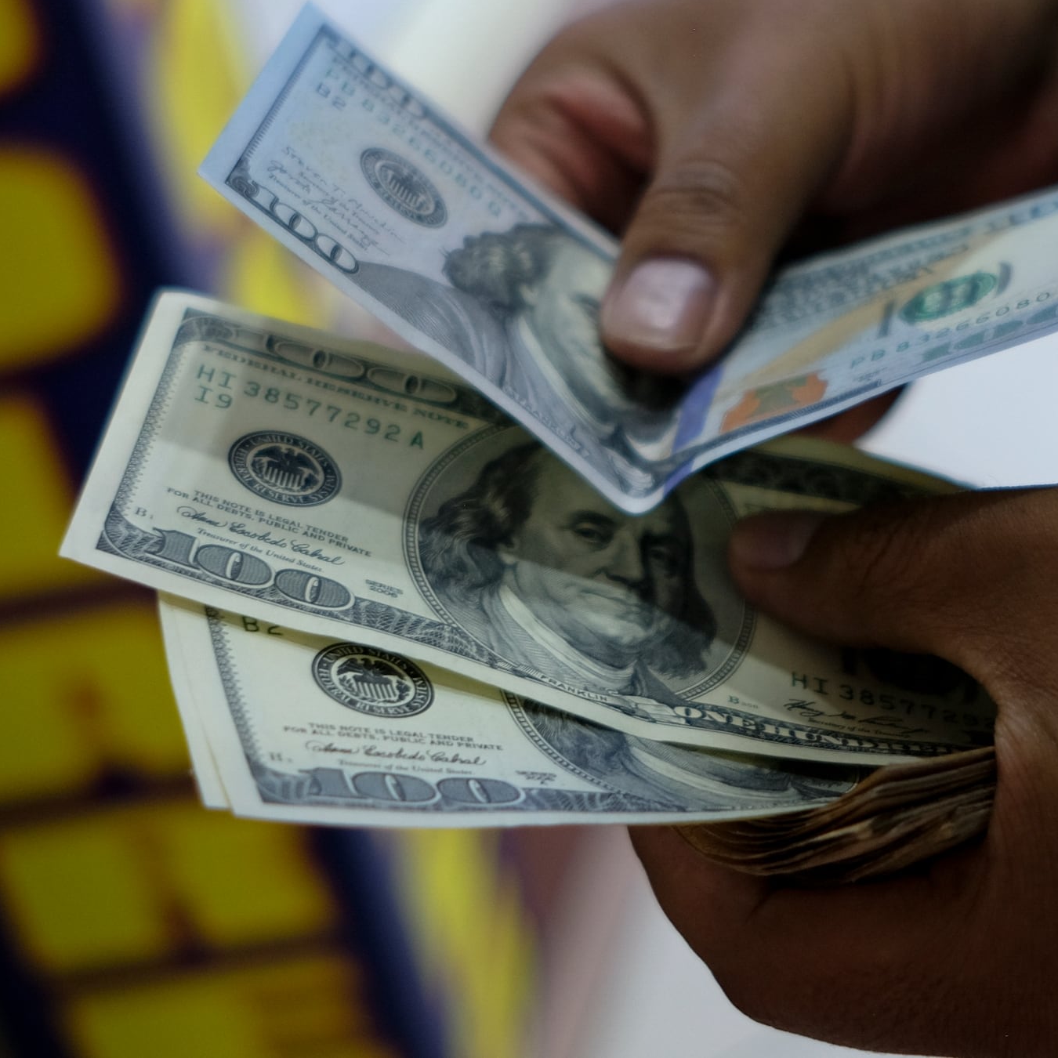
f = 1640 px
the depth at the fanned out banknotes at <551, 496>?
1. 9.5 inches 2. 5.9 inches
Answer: 1. 9.5 inches
